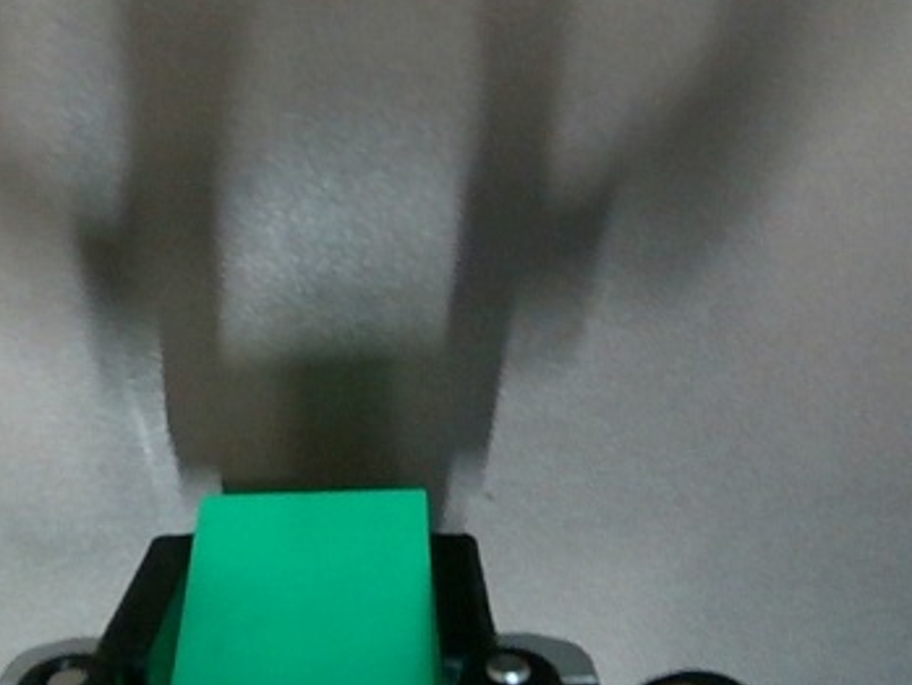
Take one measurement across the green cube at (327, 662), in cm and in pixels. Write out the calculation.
Actual size ≈ 3.3 cm
Edge pixels: (176, 662), (437, 662)
Size in the image = 437 - 176 = 261 px
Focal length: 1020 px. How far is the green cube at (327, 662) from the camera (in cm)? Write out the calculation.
Distance = focal length · actual size / size in the image = 1020 · 3.3 / 261 = 12.9 cm
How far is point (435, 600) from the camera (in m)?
0.138
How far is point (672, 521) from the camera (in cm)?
18.0
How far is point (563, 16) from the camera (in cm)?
12.8
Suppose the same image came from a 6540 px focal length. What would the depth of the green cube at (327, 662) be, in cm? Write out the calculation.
Distance = focal length · actual size / size in the image = 6540 · 3.3 / 261 = 82.7 cm
